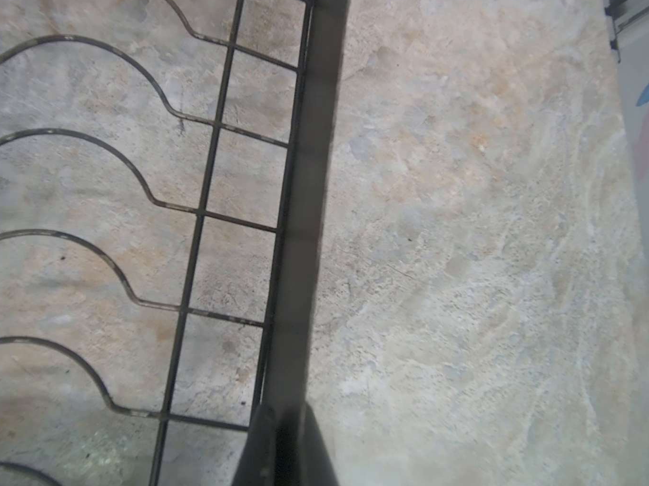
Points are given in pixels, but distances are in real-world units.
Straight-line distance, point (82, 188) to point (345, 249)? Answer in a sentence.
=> The real-world distance between point (82, 188) and point (345, 249) is approximately 12.5 centimeters.
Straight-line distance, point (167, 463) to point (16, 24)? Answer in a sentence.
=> The real-world distance between point (167, 463) and point (16, 24) is approximately 19.0 centimeters.
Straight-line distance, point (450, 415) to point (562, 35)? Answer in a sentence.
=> The real-world distance between point (450, 415) and point (562, 35) is approximately 25.9 centimeters.
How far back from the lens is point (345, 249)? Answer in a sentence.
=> Along the camera's viewing axis, point (345, 249) is 16.9 centimeters out.
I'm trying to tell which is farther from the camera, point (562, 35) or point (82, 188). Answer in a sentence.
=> For point (562, 35) versus point (82, 188), the deeper object is point (562, 35).
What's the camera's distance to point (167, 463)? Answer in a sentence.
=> The camera is separated from point (167, 463) by 12.6 centimeters.
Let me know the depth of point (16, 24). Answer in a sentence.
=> The camera is separated from point (16, 24) by 12.3 centimeters.
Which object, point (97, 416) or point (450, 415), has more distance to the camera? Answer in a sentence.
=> Looking at point (97, 416) and point (450, 415), the one further back is point (450, 415).
